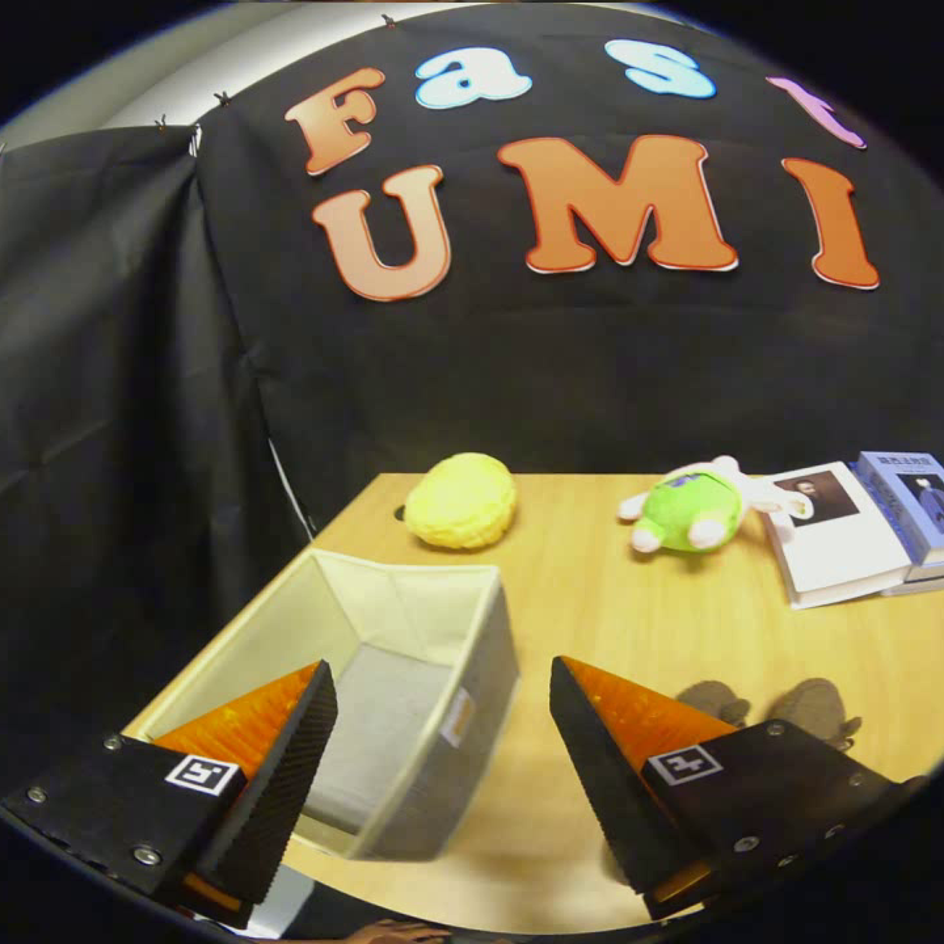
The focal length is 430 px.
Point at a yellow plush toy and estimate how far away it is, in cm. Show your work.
Location: (459, 506)
Edges: (407, 500), (515, 500)
Apparent size = 515 − 407 = 108 px
True size ≈ 15.0 cm
Depth = focal length × true size ÷ apparent size = 430 × 15.0 ÷ 108 = 59.7 cm
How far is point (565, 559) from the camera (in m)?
0.54
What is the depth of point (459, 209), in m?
0.61
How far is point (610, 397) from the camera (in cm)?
69.6
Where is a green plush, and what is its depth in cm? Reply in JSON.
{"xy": [686, 513], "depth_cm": 42.9}
